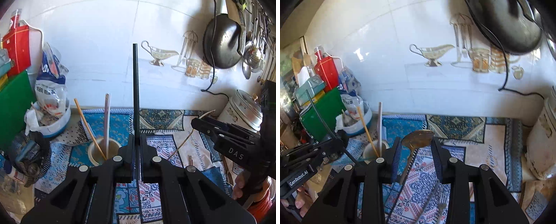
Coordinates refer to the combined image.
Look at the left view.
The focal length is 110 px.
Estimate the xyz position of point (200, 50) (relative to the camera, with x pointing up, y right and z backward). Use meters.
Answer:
(0.224, 0.230, -0.313)

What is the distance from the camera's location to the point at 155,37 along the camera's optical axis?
0.287m

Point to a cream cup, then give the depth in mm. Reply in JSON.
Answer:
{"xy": [96, 156], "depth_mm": 269}

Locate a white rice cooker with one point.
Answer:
[245,109]

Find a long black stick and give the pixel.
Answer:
(136, 87)

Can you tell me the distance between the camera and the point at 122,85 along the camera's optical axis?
39.8 centimetres

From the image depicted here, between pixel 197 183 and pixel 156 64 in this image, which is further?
pixel 156 64

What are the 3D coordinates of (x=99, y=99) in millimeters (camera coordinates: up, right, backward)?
(50, -159, -427)

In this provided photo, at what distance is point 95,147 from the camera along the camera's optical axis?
10.73 inches

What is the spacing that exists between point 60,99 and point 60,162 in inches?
8.33

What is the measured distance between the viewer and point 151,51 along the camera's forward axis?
319mm

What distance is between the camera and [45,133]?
264mm

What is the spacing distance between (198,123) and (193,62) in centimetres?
30.2

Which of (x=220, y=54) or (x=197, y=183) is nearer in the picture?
(x=197, y=183)

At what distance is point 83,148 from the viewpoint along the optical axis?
343 millimetres

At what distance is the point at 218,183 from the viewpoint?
285 millimetres

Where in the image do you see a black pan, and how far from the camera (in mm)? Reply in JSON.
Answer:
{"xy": [222, 46], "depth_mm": 229}

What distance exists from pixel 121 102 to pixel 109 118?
8.8 cm

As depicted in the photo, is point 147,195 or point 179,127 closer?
point 147,195

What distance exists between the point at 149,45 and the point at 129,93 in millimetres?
197

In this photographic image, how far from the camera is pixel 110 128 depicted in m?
0.435

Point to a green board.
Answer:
(10,109)
